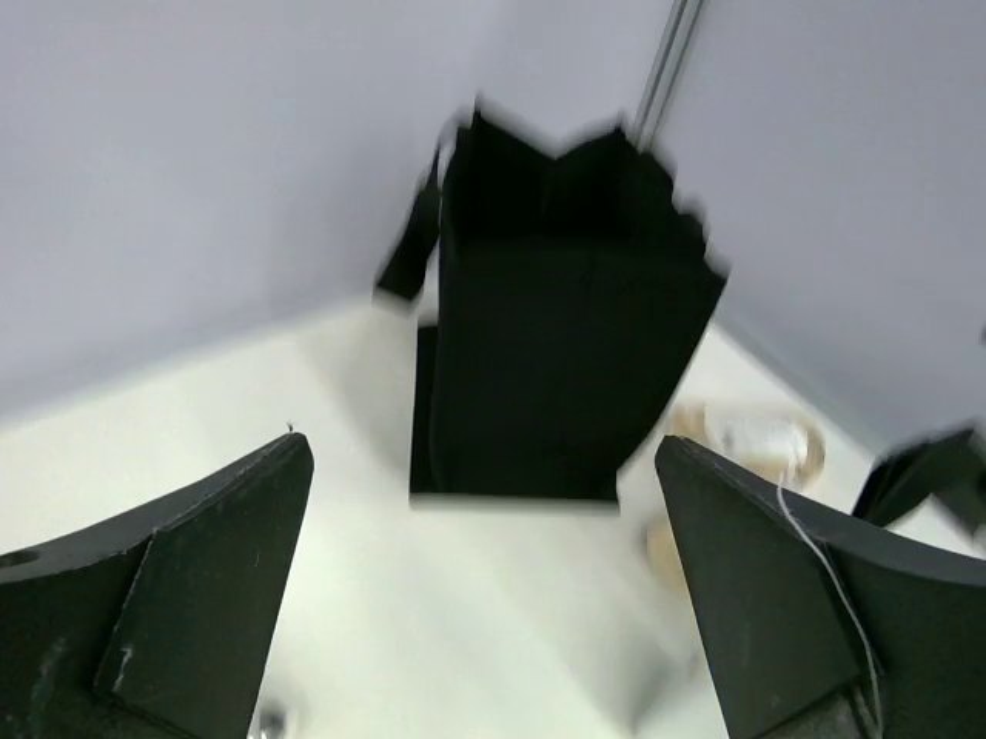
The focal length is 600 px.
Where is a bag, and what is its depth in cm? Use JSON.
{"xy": [580, 291], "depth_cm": 43.3}
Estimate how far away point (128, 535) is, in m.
0.085
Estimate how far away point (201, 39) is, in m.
0.482
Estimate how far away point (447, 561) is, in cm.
54.2
